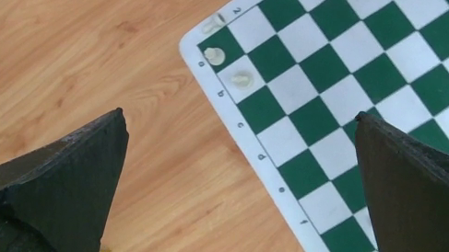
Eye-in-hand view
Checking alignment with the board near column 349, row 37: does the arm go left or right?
right
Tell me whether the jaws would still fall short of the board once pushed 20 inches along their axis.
no
